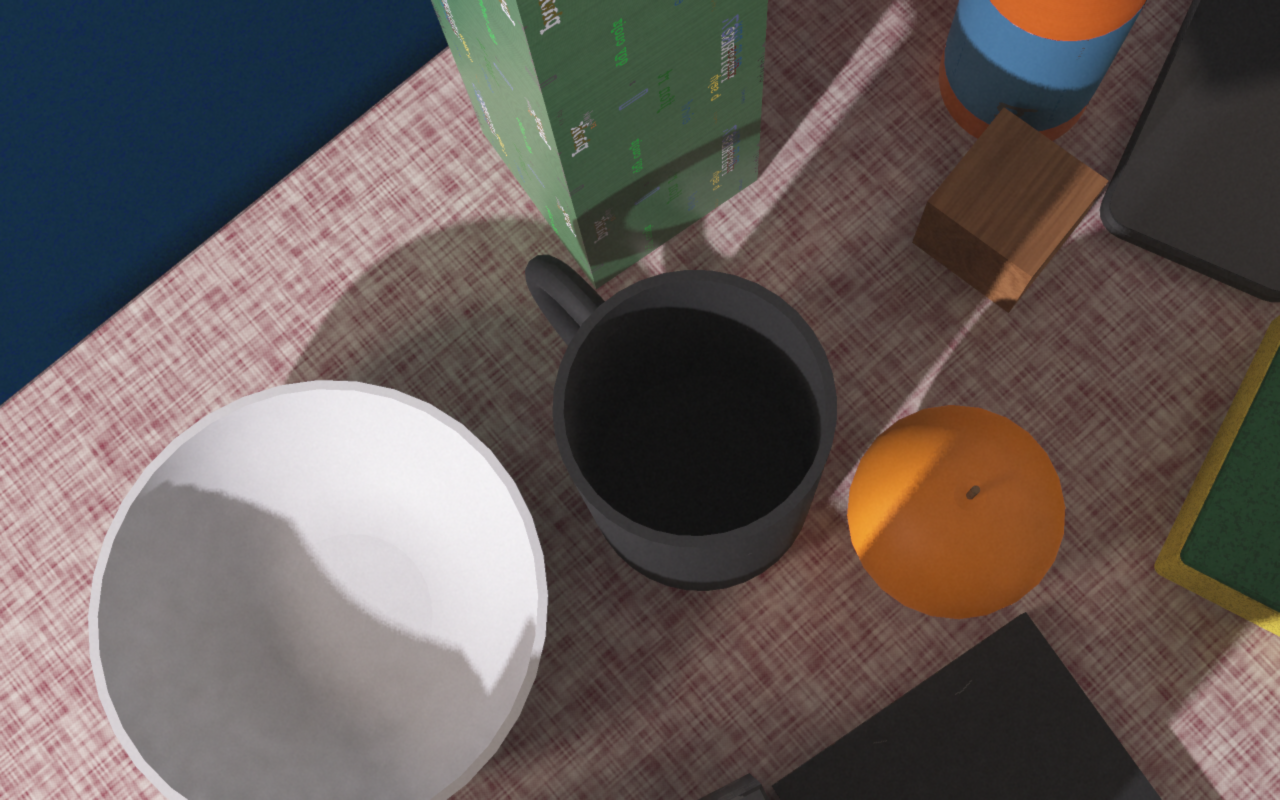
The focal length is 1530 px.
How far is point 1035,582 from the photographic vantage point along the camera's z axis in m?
0.463

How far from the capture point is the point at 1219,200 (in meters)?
0.518

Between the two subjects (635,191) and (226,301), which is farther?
(226,301)

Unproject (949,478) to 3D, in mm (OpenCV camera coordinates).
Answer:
(91, 23, 450)

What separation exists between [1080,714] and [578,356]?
20.3cm

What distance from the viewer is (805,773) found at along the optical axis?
1.582 ft

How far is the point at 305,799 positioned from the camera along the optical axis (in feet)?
1.569

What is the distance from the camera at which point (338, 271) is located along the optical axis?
53.9 cm

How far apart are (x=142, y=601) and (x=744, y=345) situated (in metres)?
0.209

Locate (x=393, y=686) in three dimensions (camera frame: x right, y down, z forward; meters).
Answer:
(-0.081, 0.094, 0.501)

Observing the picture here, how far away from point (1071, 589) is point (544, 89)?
0.250 m

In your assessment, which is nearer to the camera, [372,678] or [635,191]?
[635,191]

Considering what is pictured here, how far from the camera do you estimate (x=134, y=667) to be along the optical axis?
1.579 feet

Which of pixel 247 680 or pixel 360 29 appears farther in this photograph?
pixel 360 29

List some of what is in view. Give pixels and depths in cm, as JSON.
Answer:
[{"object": "block", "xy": [1007, 209], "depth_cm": 48.8}, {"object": "bowl", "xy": [318, 602], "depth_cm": 50.9}]

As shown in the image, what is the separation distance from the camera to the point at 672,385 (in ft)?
1.702

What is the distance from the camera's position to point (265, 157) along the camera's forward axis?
1114mm

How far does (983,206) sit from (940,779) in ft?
0.597
